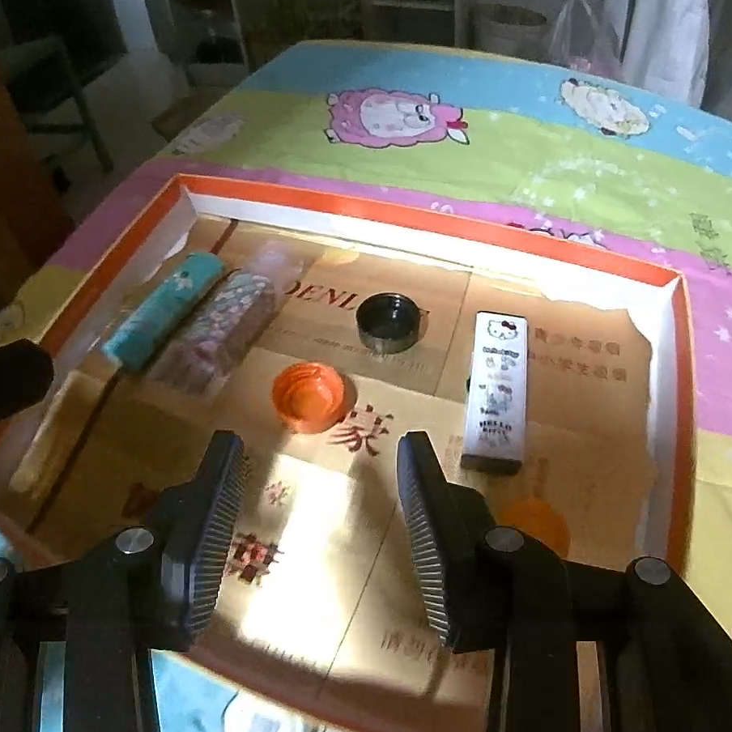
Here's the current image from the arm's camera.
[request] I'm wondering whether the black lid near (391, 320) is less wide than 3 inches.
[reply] yes
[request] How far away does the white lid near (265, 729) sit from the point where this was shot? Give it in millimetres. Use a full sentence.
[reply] In camera coordinates, the white lid near (265, 729) has a depth of 128 millimetres.
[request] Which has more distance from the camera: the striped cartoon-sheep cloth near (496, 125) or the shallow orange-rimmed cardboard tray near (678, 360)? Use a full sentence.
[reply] Seen from the camera, of the shallow orange-rimmed cardboard tray near (678, 360) and the striped cartoon-sheep cloth near (496, 125) the further one is the striped cartoon-sheep cloth.
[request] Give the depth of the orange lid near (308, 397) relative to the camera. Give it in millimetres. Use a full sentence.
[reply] The estimated depth of the orange lid near (308, 397) from the camera is 212 millimetres.
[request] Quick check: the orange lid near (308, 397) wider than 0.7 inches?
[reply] yes
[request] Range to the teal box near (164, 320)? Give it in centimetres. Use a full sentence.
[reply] Seen from the camera, the teal box near (164, 320) lies at a depth of 24.7 centimetres.
